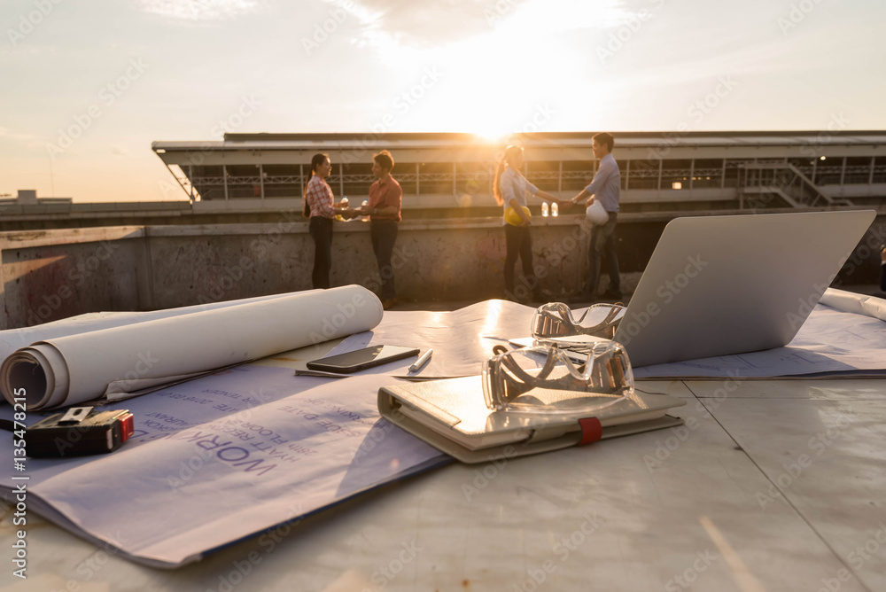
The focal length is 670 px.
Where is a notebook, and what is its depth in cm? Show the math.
Location: (506, 429)
Edge pixels: (381, 413), (679, 424)
Apparent size = sqrt((679 - 381)^2 + (424 - 413)^2) = 298 px
Actual size: about 21.5 cm
Depth = focal length * actual size / apparent size = 670 * 21.5 / 298 = 48.3 cm
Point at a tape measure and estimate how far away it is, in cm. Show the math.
Location: (79, 432)
Edge pixels: (25, 440), (132, 424)
Apparent size = sqrt((132 - 25)^2 + (440 - 424)^2) = 108 px
Actual size: about 7.7 cm
Depth = focal length * actual size / apparent size = 670 * 7.7 / 108 = 47.8 cm
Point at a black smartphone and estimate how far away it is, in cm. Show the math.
Location: (361, 359)
Edge pixels: (307, 368), (417, 349)
Apparent size = sqrt((417 - 307)^2 + (368 - 349)^2) = 112 px
Actual size: about 11.5 cm
Depth = focal length * actual size / apparent size = 670 * 11.5 / 112 = 68.8 cm
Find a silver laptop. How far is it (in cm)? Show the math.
Location: (735, 283)
Edge pixels: (615, 336), (875, 215)
Apparent size = sqrt((875 - 615)^2 + (336 - 215)^2) = 287 px
Actual size: about 28.2 cm
Depth = focal length * actual size / apparent size = 670 * 28.2 / 287 = 65.8 cm
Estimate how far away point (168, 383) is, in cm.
63.3
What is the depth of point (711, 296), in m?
0.65
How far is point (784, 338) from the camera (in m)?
0.73
